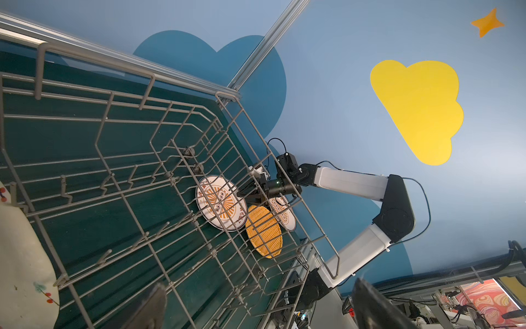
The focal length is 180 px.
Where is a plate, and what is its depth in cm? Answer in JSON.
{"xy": [225, 204], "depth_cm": 54.4}
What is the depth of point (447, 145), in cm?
56.9
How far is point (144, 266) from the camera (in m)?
0.337
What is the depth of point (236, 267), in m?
0.481
